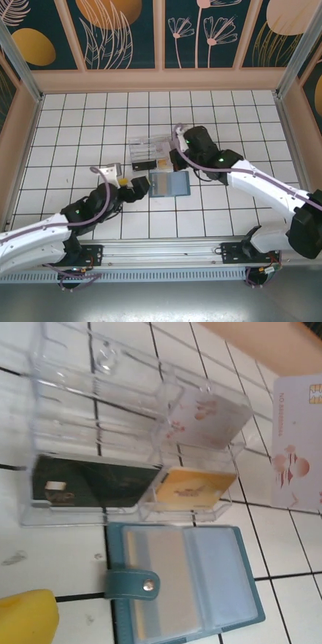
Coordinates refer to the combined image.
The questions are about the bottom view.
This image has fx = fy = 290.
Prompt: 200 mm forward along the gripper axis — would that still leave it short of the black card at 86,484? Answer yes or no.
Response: no

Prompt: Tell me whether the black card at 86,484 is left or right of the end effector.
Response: Looks like left.

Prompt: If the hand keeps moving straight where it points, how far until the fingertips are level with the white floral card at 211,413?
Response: About 0.204 m along the axis.

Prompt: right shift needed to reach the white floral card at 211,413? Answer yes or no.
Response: yes

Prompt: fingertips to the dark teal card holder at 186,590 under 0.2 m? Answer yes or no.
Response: yes

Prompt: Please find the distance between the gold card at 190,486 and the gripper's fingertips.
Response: About 0.189 m straight-line.

